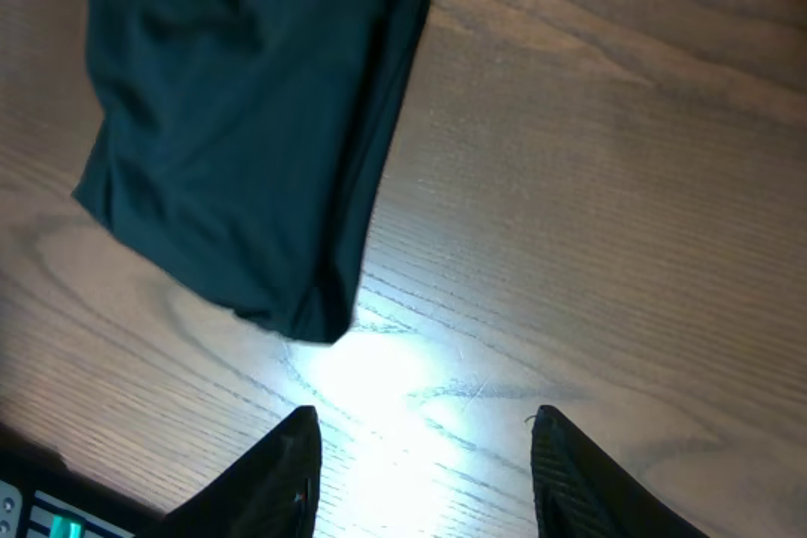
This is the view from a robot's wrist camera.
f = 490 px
(1) the dark cloth near (248,87) less than 0.2 m from the end effector fingertips
Write 1 for yes and 0 for no.
Solution: 0
